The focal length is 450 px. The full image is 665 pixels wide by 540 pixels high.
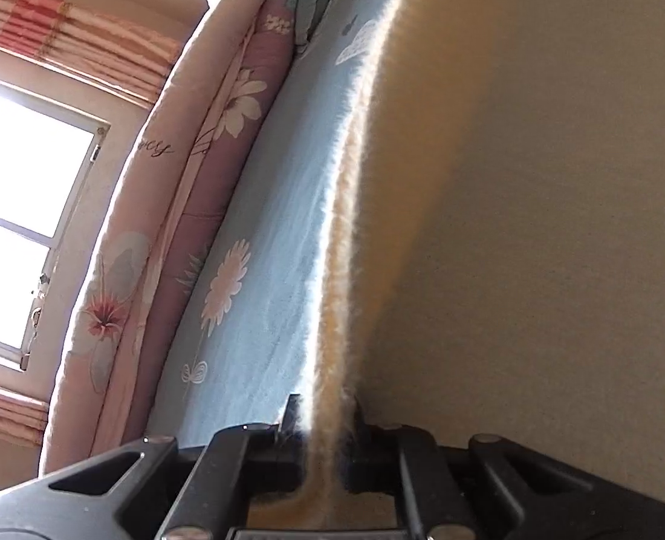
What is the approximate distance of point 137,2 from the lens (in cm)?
193.2

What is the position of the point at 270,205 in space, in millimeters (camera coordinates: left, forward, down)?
(83, 604, -88)

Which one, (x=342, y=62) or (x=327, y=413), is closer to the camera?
(x=327, y=413)

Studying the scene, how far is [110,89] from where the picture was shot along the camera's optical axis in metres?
1.94

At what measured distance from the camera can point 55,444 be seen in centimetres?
72.5

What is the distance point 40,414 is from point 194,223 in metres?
1.89

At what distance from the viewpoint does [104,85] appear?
191.4cm

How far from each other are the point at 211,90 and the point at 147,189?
0.23m

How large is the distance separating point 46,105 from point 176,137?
5.869 ft

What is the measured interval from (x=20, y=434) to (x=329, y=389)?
254.8cm

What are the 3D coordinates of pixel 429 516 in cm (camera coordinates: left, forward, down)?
(-1.5, 6.2, 3.8)

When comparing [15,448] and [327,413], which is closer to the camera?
[327,413]

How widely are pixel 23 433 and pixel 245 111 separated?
214.2 centimetres

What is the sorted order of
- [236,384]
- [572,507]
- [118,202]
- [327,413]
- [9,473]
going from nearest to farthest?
1. [572,507]
2. [327,413]
3. [236,384]
4. [118,202]
5. [9,473]

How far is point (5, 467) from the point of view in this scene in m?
1.80

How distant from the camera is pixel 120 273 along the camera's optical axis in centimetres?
75.1

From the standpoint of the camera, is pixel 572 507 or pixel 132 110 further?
pixel 132 110

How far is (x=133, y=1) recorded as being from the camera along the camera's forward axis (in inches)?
75.96

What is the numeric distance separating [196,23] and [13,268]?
5.342 feet

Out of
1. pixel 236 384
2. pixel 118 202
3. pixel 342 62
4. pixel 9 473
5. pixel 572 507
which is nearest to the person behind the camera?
pixel 572 507

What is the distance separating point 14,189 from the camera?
1963 millimetres

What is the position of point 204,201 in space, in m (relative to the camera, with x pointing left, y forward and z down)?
(0.234, 0.802, -0.127)

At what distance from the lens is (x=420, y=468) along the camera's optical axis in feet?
0.26
